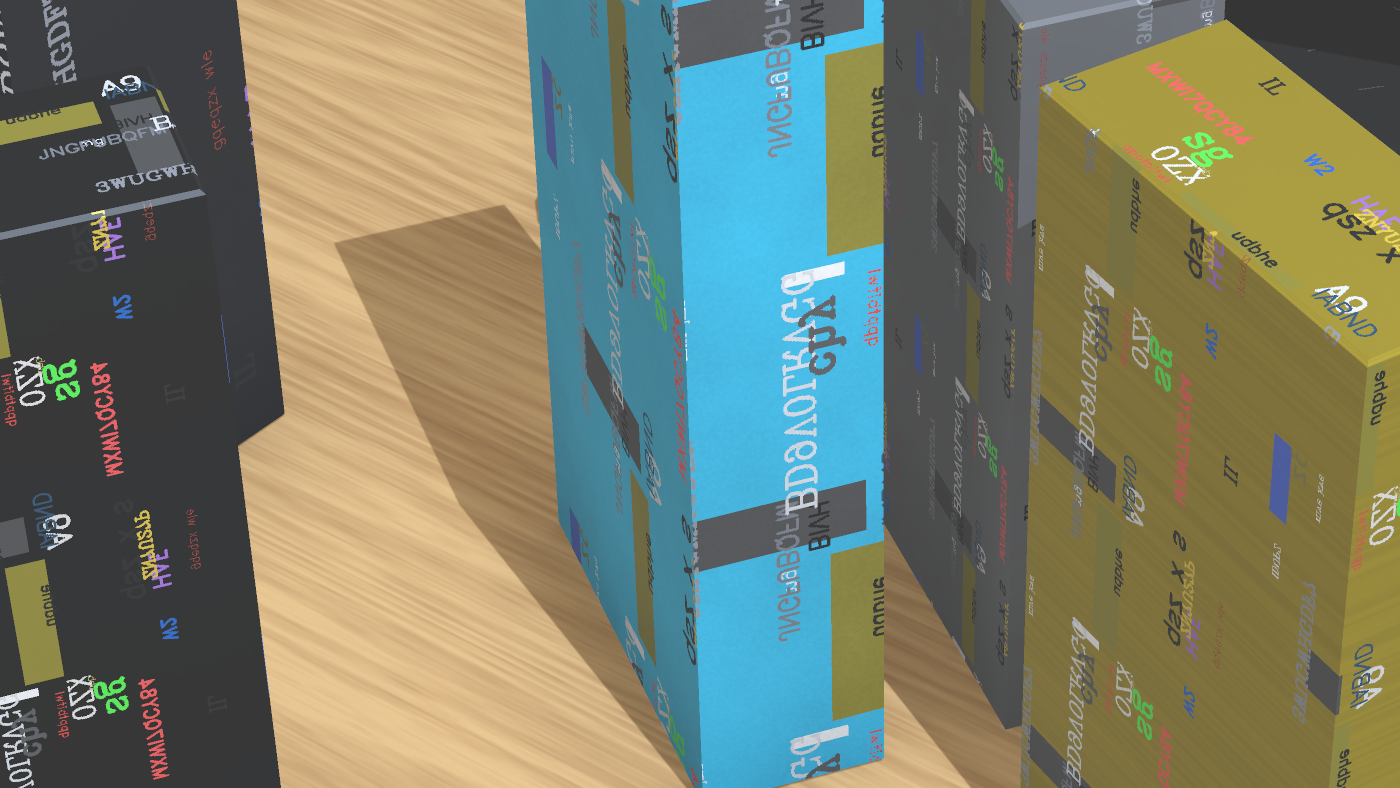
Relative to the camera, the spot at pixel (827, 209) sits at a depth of 71.8 centimeters.
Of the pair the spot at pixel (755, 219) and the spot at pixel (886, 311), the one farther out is the spot at pixel (886, 311).
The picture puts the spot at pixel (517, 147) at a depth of 97.2 centimeters.
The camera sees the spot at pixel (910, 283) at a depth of 80.3 centimeters.
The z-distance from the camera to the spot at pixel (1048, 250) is 69.3 centimeters.
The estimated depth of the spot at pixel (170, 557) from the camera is 70.1 centimeters.
